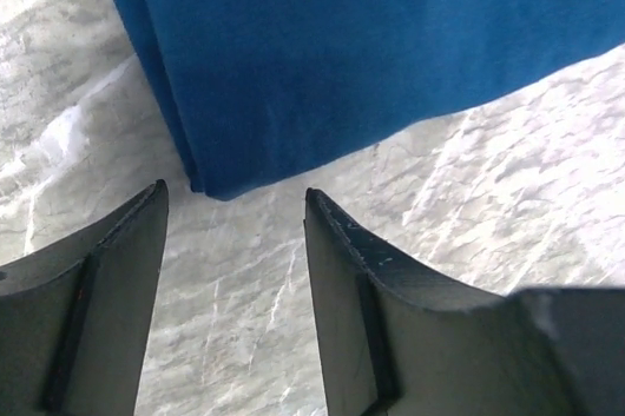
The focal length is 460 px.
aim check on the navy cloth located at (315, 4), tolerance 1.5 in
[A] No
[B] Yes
A
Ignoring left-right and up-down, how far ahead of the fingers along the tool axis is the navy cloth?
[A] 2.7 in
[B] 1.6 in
B
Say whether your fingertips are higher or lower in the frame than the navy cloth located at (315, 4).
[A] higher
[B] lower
B
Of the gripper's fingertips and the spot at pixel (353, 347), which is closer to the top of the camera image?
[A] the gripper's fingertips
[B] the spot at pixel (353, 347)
A
